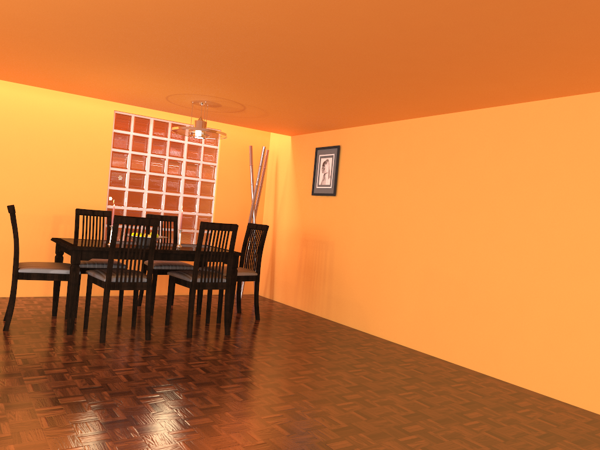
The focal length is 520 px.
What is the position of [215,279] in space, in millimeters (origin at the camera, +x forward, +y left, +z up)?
(3678, 599, -384)

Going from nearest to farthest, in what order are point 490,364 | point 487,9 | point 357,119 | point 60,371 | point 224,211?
point 487,9
point 60,371
point 490,364
point 357,119
point 224,211

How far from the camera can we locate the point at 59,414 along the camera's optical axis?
2.12m

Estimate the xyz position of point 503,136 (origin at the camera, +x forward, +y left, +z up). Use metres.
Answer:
(3.30, -1.29, 0.56)

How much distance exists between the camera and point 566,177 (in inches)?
116

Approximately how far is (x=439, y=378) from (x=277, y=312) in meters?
1.96

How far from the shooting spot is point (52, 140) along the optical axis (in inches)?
177

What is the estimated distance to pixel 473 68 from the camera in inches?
103

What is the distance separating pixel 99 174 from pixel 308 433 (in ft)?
11.3

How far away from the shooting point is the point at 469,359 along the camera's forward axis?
3.41 metres

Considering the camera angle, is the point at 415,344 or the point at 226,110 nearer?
the point at 415,344

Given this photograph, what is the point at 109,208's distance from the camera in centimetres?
481

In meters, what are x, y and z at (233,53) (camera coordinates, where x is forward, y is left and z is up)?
(2.73, 0.35, 0.90)

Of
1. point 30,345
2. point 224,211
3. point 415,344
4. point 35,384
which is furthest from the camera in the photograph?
point 224,211

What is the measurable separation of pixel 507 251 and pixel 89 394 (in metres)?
2.48

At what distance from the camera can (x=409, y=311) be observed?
152 inches

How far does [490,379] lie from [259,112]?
2627mm

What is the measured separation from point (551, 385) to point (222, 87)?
2.73 meters

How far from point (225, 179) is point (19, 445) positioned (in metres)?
3.83

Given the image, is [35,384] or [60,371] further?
[60,371]

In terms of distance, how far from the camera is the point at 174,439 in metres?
1.99

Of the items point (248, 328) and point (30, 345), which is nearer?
point (30, 345)

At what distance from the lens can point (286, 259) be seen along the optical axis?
5275 millimetres
